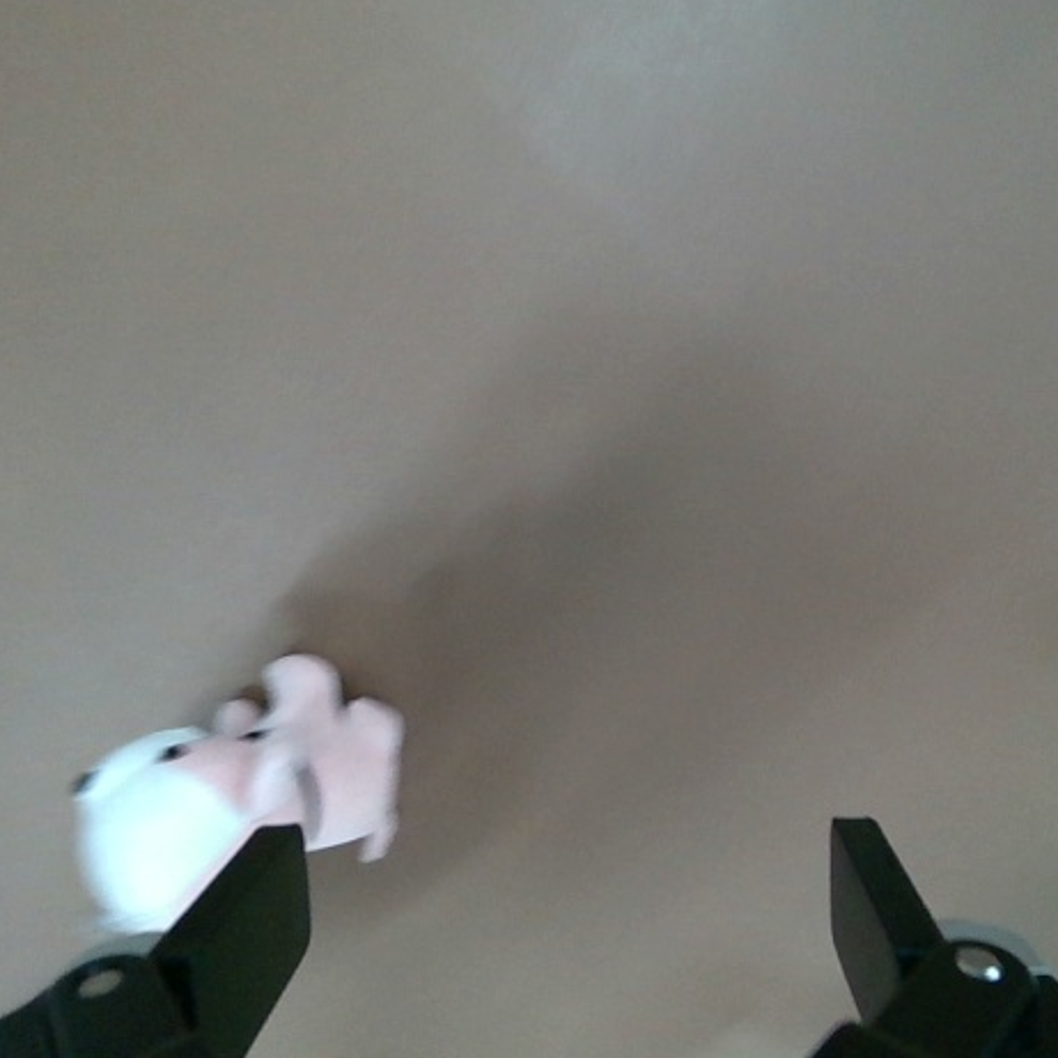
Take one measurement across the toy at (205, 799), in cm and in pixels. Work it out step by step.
True size ≈ 19.0 cm
Edge pixels: (79, 841), (402, 734)
Size in the image = √((402 − 79)² + (841 − 734)²) = 340 px
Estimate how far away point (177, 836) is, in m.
0.433
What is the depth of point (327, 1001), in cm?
67.9
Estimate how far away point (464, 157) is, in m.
0.478
